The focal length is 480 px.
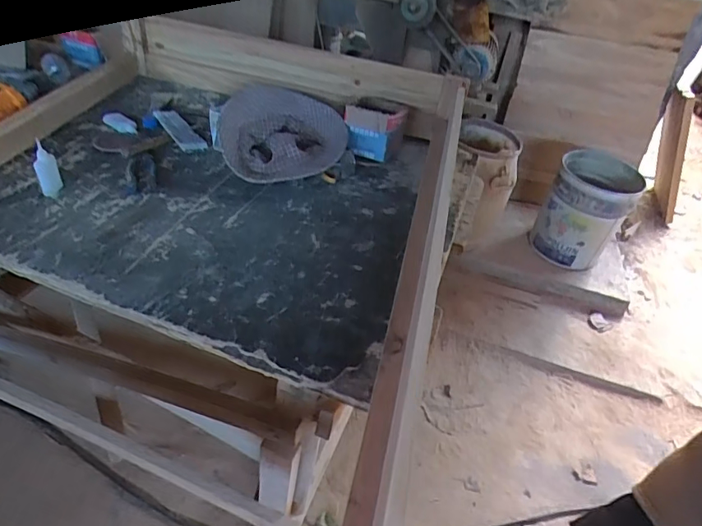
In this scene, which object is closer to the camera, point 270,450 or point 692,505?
point 692,505

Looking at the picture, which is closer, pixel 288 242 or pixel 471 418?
pixel 288 242

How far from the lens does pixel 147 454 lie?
3.283 feet

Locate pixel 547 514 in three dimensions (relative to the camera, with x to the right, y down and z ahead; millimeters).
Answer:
(504, 645, 1242)

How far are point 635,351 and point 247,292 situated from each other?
4.827 feet

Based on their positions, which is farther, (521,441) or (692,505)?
(521,441)

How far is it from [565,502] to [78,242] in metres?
1.30

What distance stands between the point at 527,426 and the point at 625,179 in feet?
3.25

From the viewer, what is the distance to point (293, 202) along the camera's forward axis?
963 mm

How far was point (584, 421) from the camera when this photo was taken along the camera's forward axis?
145.3 centimetres

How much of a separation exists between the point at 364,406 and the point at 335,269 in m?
0.24

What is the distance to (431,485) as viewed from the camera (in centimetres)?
126.2

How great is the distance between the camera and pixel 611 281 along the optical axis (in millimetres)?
1824

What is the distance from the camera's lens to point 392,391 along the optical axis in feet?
1.95

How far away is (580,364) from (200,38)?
1.49 meters

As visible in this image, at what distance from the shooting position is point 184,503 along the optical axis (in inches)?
46.15

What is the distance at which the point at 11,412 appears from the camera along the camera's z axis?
125.1cm

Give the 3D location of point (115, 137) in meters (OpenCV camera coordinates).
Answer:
(-0.516, -0.275, 1.063)

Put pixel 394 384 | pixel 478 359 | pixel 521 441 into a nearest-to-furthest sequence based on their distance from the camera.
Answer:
pixel 394 384, pixel 521 441, pixel 478 359

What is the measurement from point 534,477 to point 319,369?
3.098 ft

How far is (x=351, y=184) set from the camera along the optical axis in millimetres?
1032

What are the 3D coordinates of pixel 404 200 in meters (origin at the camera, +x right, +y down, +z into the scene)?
(0.113, -0.132, 1.021)

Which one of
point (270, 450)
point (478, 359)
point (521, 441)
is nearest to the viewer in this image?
point (270, 450)
